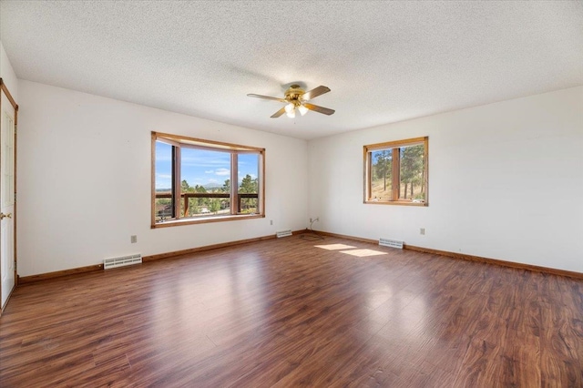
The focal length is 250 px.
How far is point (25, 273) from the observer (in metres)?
3.11

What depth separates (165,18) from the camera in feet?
6.58

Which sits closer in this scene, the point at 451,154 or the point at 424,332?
the point at 424,332

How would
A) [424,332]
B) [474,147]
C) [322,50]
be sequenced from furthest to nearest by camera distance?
[474,147] → [322,50] → [424,332]

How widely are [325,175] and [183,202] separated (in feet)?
11.3

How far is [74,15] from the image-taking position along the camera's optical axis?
1976mm

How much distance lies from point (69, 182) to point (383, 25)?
428 cm

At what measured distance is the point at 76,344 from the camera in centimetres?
185

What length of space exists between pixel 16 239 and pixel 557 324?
5807 millimetres

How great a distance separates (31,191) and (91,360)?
2740 millimetres

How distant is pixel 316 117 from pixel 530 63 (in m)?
2.86

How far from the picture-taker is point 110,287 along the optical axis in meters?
2.95

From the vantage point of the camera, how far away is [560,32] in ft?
7.09

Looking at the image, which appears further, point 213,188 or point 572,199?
point 213,188

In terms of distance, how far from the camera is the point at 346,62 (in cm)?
263

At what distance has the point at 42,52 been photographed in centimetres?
251

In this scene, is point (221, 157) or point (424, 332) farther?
point (221, 157)

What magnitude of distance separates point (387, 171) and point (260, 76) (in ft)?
11.6

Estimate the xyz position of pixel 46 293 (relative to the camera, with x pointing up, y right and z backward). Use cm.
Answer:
(-112, -277, -277)

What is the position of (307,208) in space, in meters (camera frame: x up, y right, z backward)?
(-0.39, 0.44, -6.83)

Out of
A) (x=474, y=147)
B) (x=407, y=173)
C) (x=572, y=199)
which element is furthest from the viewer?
(x=407, y=173)

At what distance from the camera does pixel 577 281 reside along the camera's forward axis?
316 cm

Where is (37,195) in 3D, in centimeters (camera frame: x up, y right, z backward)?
(-2, -331, -321)
